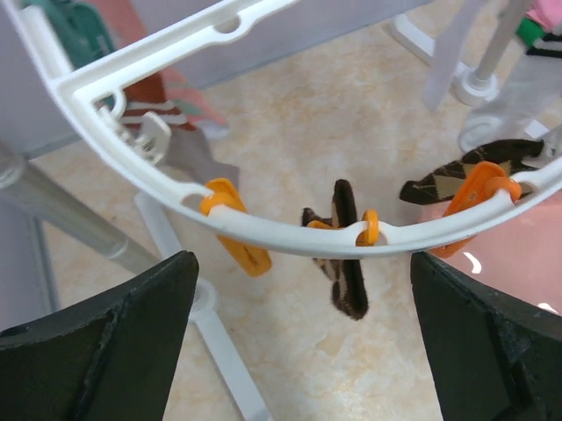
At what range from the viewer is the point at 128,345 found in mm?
94

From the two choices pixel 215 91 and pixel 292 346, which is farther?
pixel 215 91

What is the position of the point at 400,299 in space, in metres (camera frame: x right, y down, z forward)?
(0.164, 0.121, 0.509)

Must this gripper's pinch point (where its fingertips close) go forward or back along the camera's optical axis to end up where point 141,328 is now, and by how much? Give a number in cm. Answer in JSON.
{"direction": "back", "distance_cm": 4.7}

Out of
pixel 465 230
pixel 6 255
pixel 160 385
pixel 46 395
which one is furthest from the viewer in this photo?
pixel 6 255

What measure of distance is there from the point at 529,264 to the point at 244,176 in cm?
42.9

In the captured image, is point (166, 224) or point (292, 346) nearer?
point (292, 346)

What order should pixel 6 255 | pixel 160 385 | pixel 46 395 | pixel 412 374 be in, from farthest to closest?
pixel 6 255
pixel 412 374
pixel 160 385
pixel 46 395

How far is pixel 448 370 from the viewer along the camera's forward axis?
4.18 inches

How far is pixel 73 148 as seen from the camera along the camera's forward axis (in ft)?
2.09

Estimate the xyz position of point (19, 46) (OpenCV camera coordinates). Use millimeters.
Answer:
(-337, -213, 505)

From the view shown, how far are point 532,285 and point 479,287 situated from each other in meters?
0.49

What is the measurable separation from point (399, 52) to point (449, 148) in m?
0.20

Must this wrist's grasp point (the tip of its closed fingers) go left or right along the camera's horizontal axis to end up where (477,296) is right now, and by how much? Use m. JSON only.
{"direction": "right", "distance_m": 0.042}

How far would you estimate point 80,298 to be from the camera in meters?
0.55

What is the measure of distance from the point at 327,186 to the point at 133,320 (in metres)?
0.49

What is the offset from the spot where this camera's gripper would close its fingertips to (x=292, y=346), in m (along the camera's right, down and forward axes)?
(0.008, 0.160, 0.353)

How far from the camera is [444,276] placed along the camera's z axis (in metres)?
0.11

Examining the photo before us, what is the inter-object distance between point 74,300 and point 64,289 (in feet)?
0.08

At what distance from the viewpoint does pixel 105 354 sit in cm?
8.4

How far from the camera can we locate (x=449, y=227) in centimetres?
15.6

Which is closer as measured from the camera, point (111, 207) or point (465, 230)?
point (465, 230)

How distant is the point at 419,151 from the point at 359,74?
17.2 cm

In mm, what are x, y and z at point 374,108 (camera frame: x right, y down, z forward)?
(154, -168, 614)

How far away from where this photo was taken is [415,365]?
0.48 m

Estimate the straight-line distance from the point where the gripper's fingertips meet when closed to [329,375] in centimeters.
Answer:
39.3

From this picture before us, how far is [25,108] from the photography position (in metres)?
0.59
